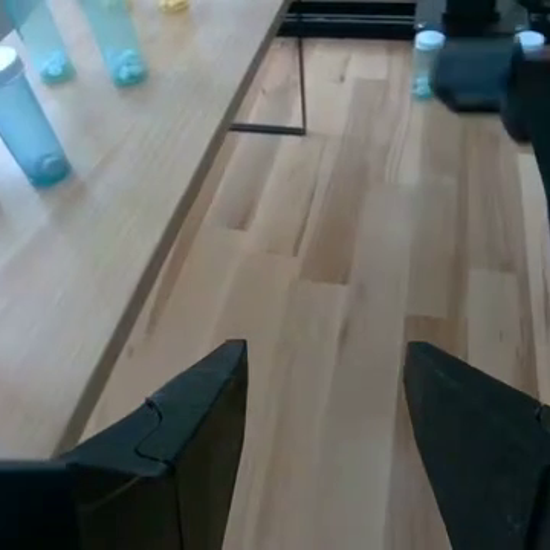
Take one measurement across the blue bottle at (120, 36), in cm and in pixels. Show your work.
Physical span ≈ 2.3 cm
Endpoints: (97, 46), (134, 31)
Span in the image = √((134 - 97)² + (46 - 31)²) = 40 px
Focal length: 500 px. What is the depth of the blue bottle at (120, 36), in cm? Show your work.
Depth = focal length × physical span / span in the image = 500 × 2.3 / 40 = 28.8 cm
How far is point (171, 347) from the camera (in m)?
0.354
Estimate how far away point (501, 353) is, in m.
0.330
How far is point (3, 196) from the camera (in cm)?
24.5
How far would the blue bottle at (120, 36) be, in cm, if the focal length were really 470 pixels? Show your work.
Depth = focal length × physical span / span in the image = 470 × 2.3 / 40 = 27.0 cm
